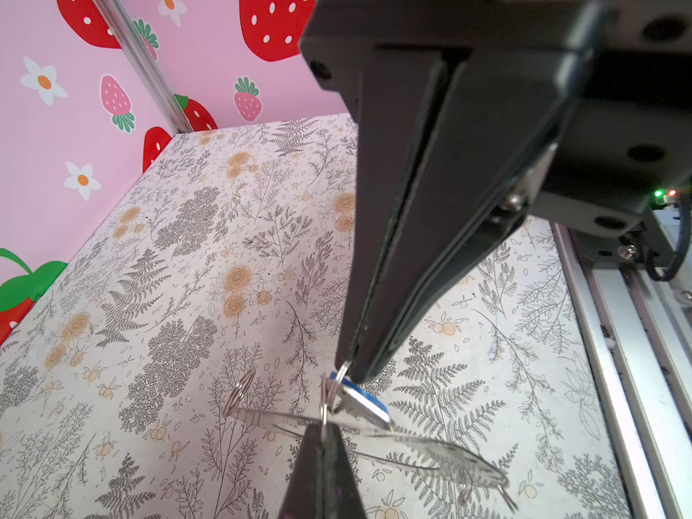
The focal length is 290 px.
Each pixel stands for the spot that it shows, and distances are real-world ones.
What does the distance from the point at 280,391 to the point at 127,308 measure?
0.263 metres

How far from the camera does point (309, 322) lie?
0.318 metres

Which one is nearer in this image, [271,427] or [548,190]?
[548,190]

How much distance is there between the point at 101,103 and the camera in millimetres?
548

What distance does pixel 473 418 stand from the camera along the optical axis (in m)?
0.243

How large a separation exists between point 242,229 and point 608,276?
1.423 ft

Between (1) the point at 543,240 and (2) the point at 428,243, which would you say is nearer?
(2) the point at 428,243

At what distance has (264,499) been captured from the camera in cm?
22.7

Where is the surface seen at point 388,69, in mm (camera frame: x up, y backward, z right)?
(42, -72, 10)

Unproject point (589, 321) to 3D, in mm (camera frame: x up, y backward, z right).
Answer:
(-53, -277, 217)

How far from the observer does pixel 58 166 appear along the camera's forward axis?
47.6cm

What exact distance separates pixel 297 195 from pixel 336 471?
420 millimetres

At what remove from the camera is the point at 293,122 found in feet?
1.980

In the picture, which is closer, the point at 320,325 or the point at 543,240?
the point at 320,325

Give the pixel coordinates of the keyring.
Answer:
(363, 402)

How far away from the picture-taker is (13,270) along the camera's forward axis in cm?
41.4

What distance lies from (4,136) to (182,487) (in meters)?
0.552

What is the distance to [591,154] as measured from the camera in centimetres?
8.6

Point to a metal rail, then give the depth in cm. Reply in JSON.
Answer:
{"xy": [622, 359], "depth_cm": 25.5}
